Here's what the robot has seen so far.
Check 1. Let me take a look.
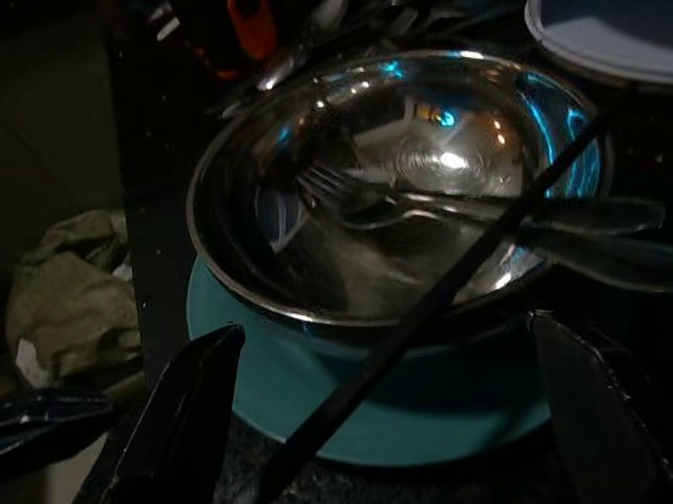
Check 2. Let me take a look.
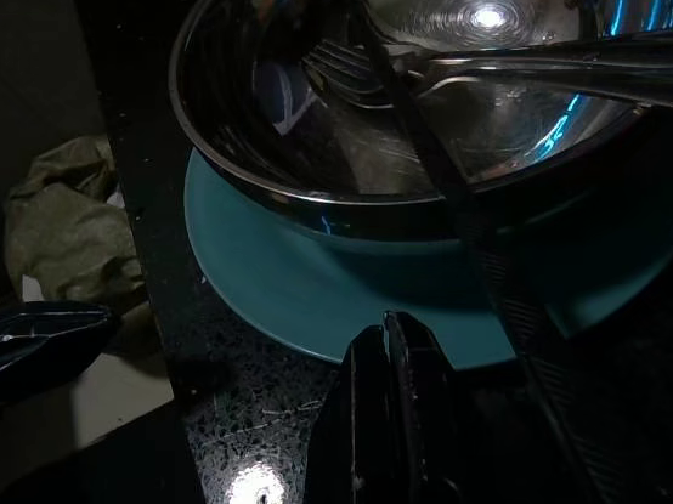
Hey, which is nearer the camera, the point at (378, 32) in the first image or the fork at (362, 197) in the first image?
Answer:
fork at (362, 197) in the first image
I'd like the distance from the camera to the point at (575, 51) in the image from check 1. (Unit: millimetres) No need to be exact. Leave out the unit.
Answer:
335
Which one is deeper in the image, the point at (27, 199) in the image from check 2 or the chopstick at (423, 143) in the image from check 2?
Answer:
point at (27, 199) in the image from check 2
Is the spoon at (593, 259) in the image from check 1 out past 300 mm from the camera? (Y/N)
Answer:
N
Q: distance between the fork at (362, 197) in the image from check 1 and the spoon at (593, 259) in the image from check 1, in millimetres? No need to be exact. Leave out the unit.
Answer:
111
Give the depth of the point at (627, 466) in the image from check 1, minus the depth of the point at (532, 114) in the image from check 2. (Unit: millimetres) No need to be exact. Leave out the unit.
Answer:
-98
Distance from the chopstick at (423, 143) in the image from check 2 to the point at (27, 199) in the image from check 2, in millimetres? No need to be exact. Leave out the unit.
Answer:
896
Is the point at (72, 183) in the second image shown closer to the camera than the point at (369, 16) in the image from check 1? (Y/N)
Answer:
N
